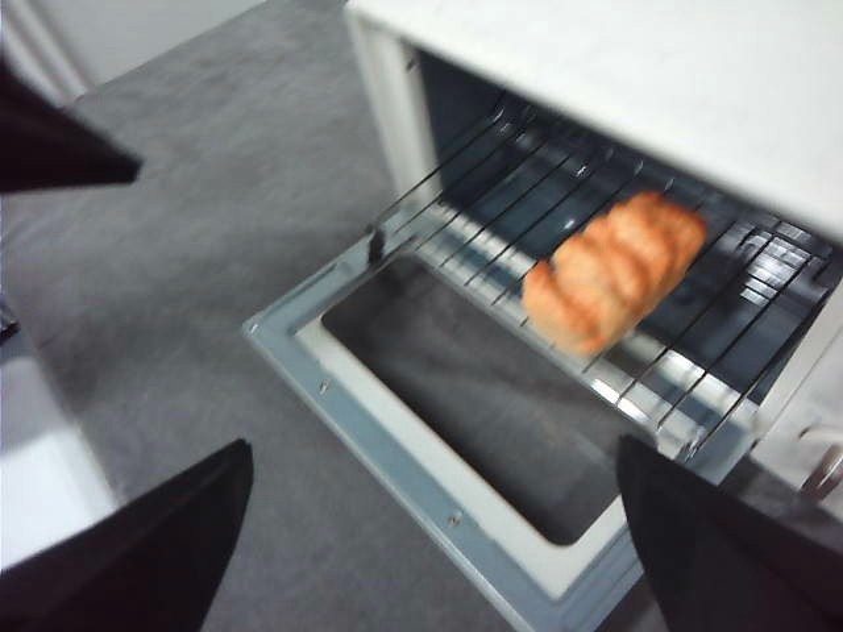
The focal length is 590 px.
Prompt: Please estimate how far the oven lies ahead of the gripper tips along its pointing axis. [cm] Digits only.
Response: 23.4

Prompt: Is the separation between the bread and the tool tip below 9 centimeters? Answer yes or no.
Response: No.

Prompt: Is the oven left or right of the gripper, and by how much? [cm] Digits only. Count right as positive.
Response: +3.8

